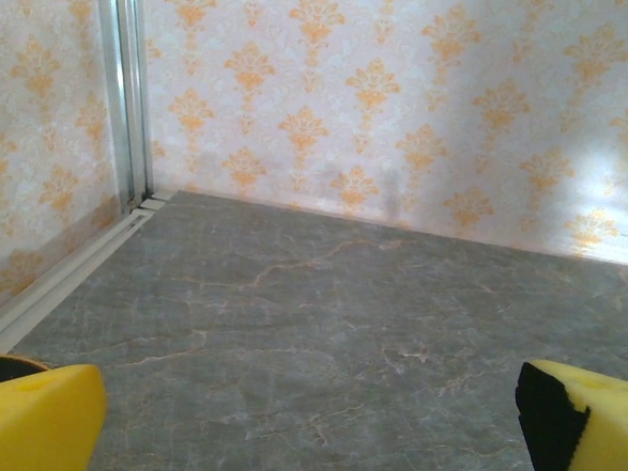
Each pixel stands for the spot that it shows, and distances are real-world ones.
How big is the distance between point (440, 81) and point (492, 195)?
0.150 meters

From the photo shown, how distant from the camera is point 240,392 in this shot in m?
0.286

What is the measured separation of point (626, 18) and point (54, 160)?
58.4 centimetres

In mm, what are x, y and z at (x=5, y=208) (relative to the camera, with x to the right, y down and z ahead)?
(-284, -25, 376)

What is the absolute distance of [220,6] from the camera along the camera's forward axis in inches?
17.88

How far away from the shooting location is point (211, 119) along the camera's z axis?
517 millimetres

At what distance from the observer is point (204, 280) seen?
15.25 inches

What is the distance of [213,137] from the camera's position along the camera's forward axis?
52.8 cm

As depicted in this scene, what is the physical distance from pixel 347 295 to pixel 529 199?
266 mm

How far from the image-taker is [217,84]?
0.496 meters

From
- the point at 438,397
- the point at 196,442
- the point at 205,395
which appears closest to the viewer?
the point at 196,442

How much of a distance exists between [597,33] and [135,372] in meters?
0.515

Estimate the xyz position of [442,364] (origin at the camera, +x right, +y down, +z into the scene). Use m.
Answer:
(0.101, 0.101, 0.333)

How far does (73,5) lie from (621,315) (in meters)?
0.620

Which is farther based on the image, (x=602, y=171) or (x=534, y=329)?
(x=602, y=171)

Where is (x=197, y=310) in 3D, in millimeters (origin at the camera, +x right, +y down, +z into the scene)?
(-98, 63, 351)

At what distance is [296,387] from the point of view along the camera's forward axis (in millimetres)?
296

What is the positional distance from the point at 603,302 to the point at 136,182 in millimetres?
561

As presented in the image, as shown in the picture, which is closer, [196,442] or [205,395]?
[196,442]

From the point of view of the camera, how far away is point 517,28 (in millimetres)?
423

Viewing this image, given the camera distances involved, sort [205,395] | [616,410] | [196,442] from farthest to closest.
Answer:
[205,395] → [196,442] → [616,410]

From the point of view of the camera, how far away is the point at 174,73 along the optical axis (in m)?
0.497
